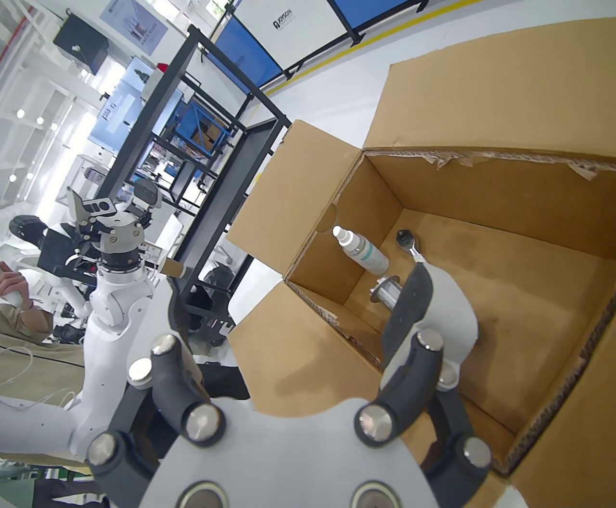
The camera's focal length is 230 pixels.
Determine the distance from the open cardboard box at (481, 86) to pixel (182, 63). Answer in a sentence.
distance from the open cardboard box at (481, 86) to pixel (182, 63) is roughly 0.75 m

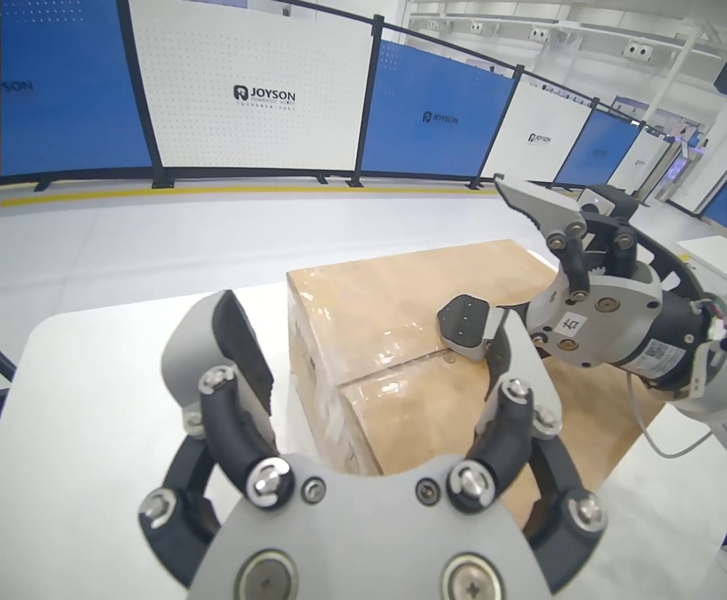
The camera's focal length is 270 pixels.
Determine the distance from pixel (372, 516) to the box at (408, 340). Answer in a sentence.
distance from pixel (372, 516) to the box at (408, 340) is roughly 0.15 m

